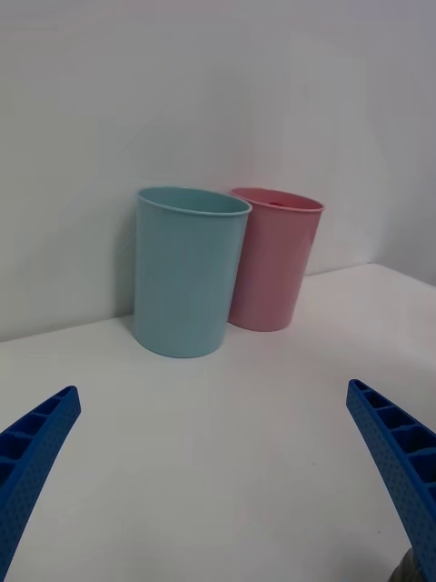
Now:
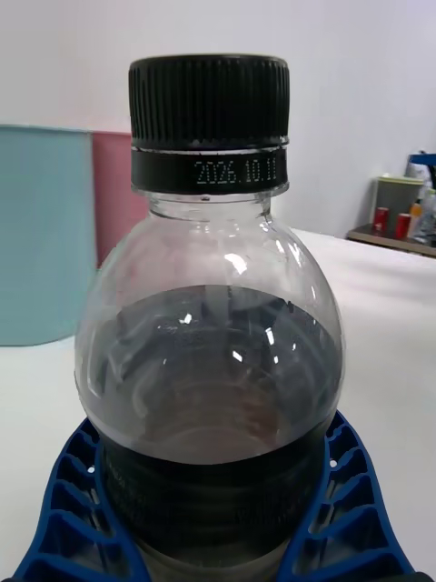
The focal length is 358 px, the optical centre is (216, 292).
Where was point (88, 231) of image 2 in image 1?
[233, 279]
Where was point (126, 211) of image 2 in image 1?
[260, 262]
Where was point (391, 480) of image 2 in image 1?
out of view
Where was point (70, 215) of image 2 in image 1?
[226, 270]
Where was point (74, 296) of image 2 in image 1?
[214, 326]
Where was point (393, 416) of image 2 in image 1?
out of view
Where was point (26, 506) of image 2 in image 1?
[196, 478]
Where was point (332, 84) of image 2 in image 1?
out of view
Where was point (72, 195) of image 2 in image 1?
[230, 256]
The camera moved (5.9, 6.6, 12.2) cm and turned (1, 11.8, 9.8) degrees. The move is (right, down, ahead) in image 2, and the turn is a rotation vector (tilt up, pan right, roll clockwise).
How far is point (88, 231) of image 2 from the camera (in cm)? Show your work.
Same point in image 1: (233, 279)
Lens distortion: small
Corrected for the turn = (233, 279) rotated by (-1, -11.8, -9.8) degrees = (157, 289)
Parallax in x = 157 − 88 = 69 px
Pixels from centre = 157 − 216 = -59 px
Depth = (focal length × move right − pixels from centre × move ahead) ÷ parallax = (358 × 5.9 − (-59) × 12.2) ÷ 69 = (2112.2 − (-719.8)) ÷ 69 = 2832 ÷ 69 = 41.0 cm
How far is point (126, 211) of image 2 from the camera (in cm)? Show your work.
Same point in image 1: (260, 262)
Lens distortion: small
Corrected for the turn = (260, 262) rotated by (-1, -11.8, -9.8) degrees = (181, 268)
Parallax in y = 268 − 211 = 57 px
Pixels from centre = 268 − 292 = -24 px
Depth = (focal length × move down − pixels from centre × move ahead) ÷ parallax = (358 × 6.6 − (-24) × 12.2) ÷ 57 = (2362.8 − (-292.8)) ÷ 57 = 2655.6 ÷ 57 = 46.6 cm
